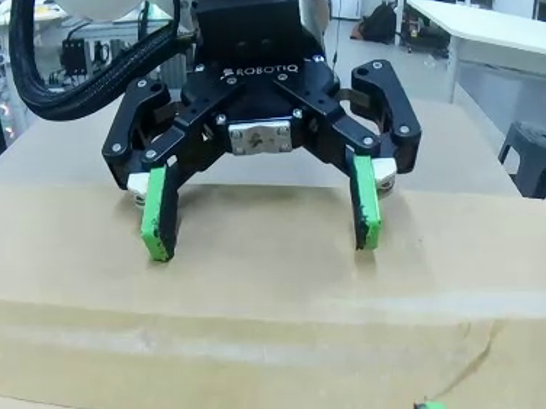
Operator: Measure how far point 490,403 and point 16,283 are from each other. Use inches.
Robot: About 8 in
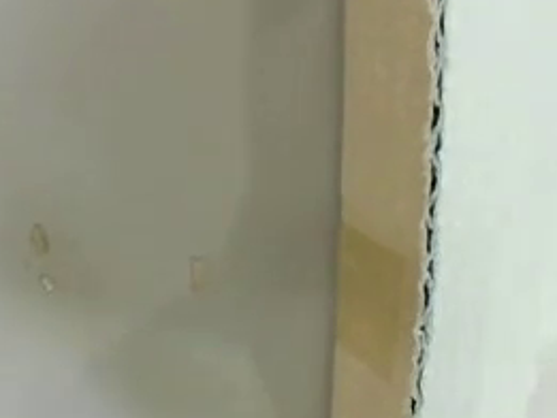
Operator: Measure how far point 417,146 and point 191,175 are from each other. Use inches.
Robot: About 3 in
